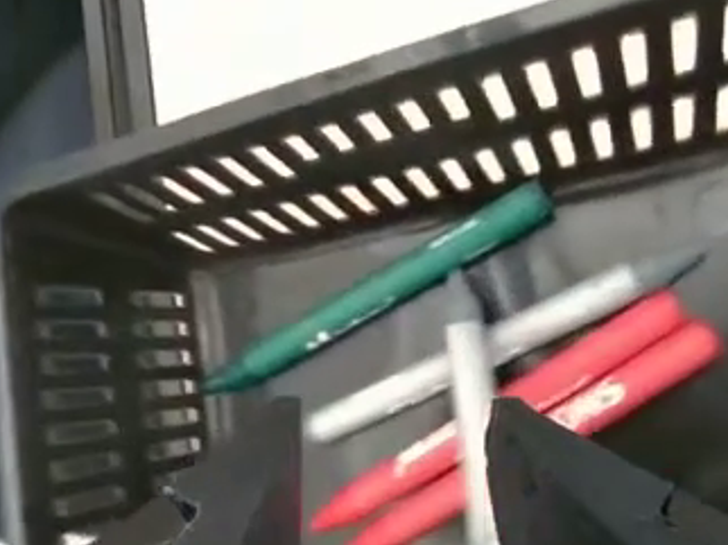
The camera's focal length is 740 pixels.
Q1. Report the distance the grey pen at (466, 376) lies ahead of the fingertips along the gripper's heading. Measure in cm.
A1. ~3.2 cm

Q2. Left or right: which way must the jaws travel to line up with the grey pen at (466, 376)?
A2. right

